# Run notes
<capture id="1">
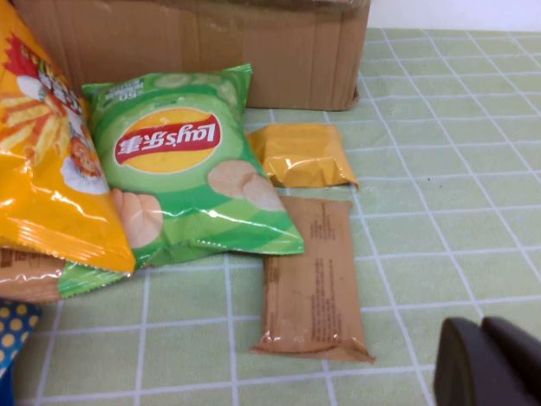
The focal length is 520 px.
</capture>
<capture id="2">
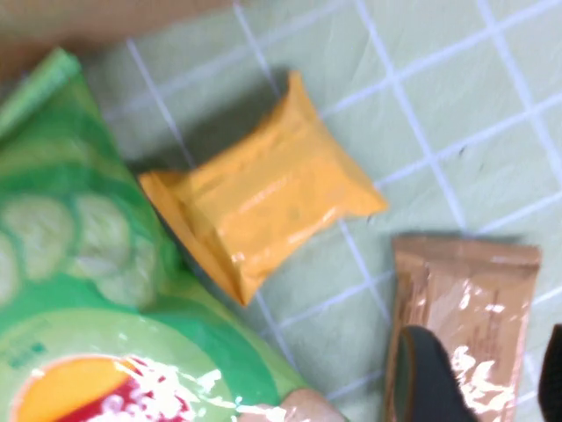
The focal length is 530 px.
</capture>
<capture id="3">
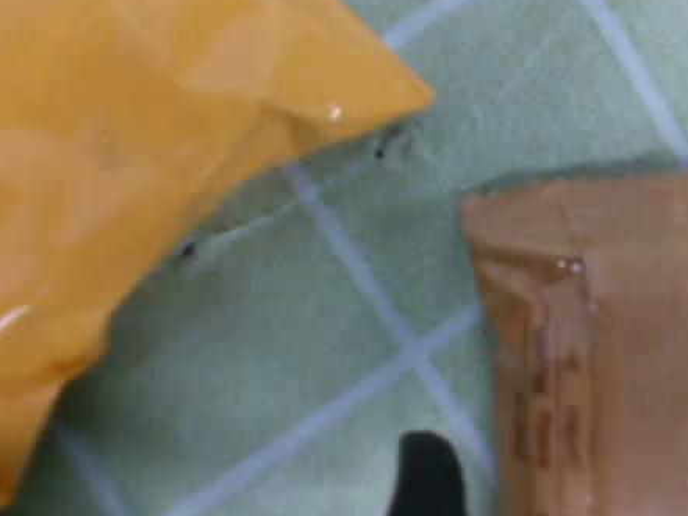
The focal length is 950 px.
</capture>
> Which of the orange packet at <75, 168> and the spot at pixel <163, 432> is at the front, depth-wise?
The orange packet at <75, 168>, by the look of it.
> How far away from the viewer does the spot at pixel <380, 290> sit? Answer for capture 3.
14.1 cm from the camera.
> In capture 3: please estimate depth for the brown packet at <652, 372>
12.7 cm.
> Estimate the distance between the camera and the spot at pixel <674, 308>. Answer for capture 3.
Estimated at 12.6 cm.
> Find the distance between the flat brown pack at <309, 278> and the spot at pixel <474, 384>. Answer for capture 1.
Somewhere around 21.7 cm.
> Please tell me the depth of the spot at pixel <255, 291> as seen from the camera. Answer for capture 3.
Maybe 13.9 cm.
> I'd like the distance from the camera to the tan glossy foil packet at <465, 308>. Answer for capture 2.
Around 22.9 cm.
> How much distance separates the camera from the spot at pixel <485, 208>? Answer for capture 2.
23.8 cm from the camera.
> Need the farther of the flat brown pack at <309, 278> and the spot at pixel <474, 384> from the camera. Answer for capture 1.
the flat brown pack at <309, 278>
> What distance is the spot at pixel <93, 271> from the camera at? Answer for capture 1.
The depth is 29.7 cm.
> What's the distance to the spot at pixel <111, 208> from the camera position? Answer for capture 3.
Somewhere near 11.4 cm.
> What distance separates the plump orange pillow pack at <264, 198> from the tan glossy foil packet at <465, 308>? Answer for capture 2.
Just about 9.9 cm.
